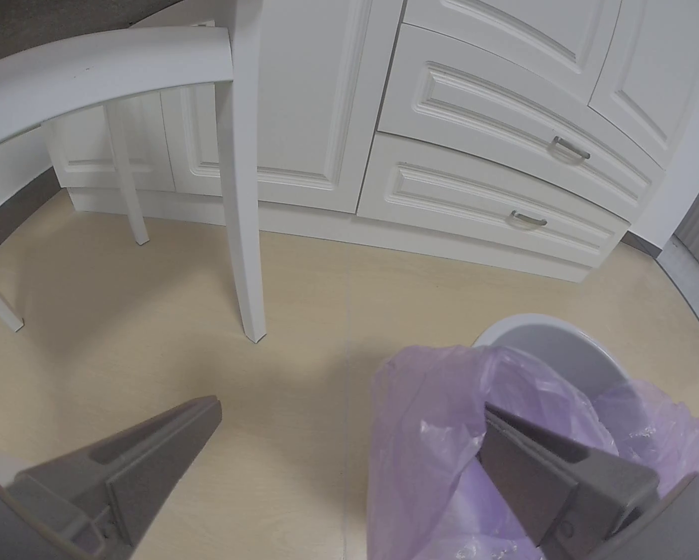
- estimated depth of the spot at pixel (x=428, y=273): 58.8 cm
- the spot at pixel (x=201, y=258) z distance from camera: 48.7 cm
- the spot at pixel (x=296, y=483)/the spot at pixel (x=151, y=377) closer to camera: The spot at pixel (x=296, y=483)
